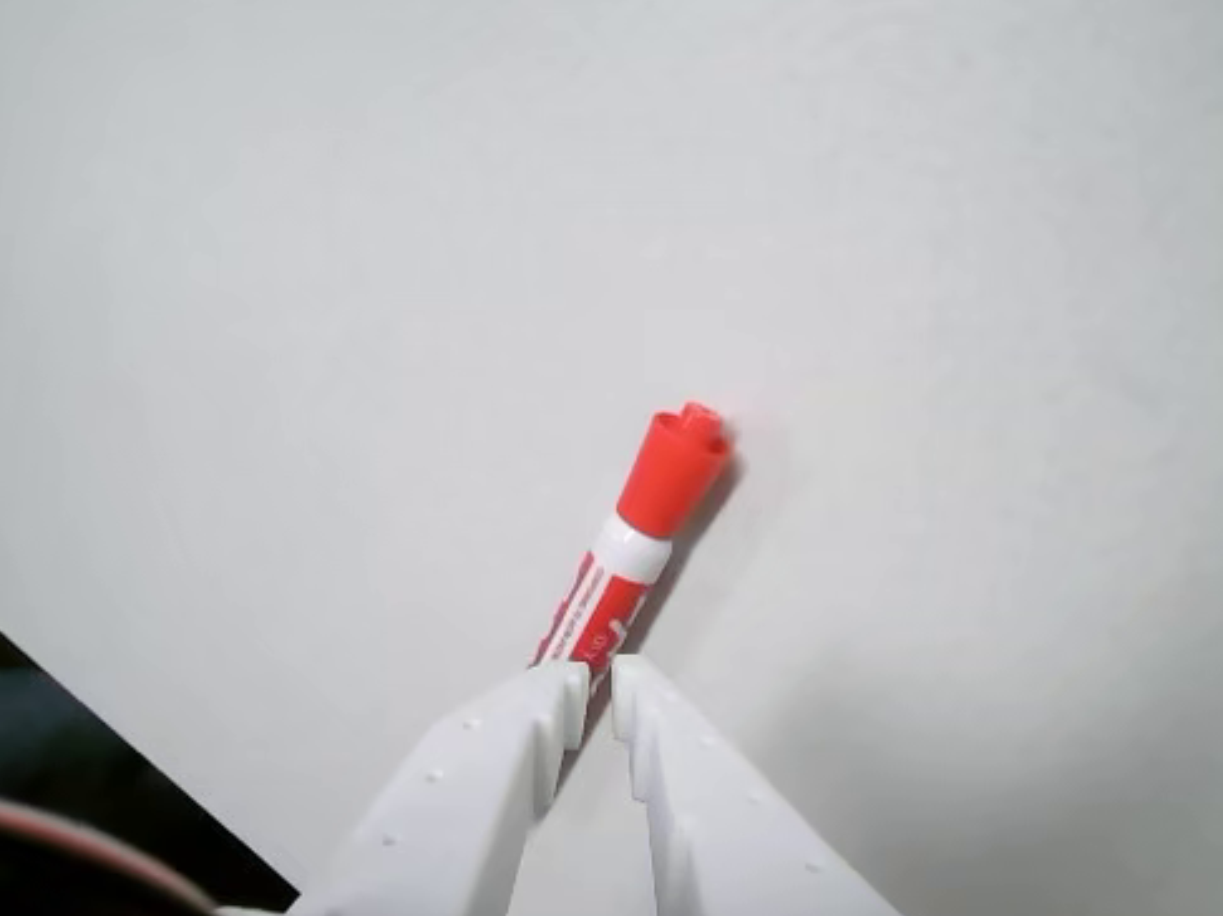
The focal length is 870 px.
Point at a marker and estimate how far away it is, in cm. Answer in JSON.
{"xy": [683, 451], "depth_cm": 17.0}
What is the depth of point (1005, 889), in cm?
18.6
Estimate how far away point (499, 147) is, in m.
0.197
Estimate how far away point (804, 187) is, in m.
0.170
